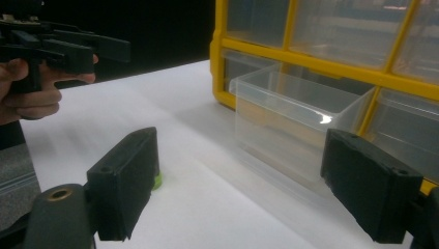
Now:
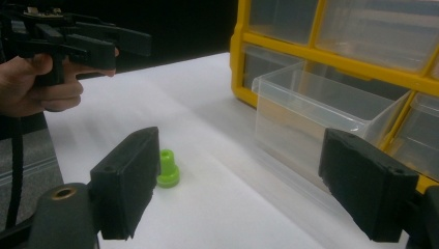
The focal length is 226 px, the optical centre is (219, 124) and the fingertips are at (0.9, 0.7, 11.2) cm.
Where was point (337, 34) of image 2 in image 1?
[309, 38]
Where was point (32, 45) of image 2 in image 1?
[7, 49]
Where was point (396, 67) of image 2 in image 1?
[361, 66]
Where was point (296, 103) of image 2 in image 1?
[274, 102]
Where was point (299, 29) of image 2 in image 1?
[274, 34]
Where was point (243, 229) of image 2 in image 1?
[226, 227]
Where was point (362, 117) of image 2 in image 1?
[332, 111]
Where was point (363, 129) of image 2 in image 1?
[333, 121]
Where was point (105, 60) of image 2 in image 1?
[83, 63]
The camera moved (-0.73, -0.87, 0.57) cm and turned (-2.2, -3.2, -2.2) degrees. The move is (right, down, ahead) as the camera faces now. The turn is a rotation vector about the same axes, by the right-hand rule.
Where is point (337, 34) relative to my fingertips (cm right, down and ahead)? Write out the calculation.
Match in image 1: (309, 38)
Lens distortion: small
Without the rotation = (309, 38) rotated by (2.2, 3.2, 2.2) degrees = (329, 30)
Shift in x = 329 − 337 = -8 px, too small to triangulate
Depth by eye ≈ 26.2 cm
Right of the camera = (x − centre x) × depth / focal length = (337 − 219) × 26.2 / 226 = 13.7 cm
Down from the camera = (y − centre y) × depth / focal length = (34 − 124) × 26.2 / 226 = -10.4 cm
Offset = (right, down, depth) − fingertips = (13.7, -10.4, 26.2) − (0.9, 0.7, 11.2) = (12.8, -11.1, 15.0) cm
Between the fingers? no
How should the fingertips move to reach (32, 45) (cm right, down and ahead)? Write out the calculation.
Match in image 1: (7, 49)
Lens distortion: small
Without the rotation = (7, 49) rotated by (2.2, 3.2, 2.2) degrees = (30, 36)
Shift in y = 36 − 45 = -9 px, too small to triangulate
Depth by eye ≈ 18.4 cm
Right of the camera ≈ -15.4 cm
Down from the camera ≈ -6.5 cm
Offset = (right, down, depth) − fingertips = (-15.4, -6.5, 18.4) − (0.9, 0.7, 11.2) = (-16.3, -7.2, 7.2) cm
Between the fingers? no
